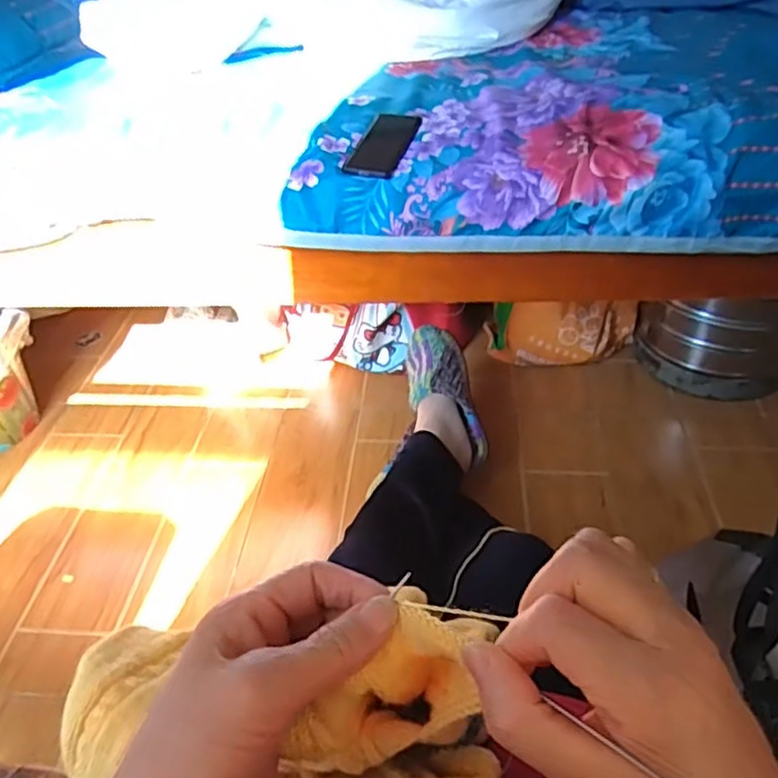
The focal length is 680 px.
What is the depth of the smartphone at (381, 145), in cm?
107.1
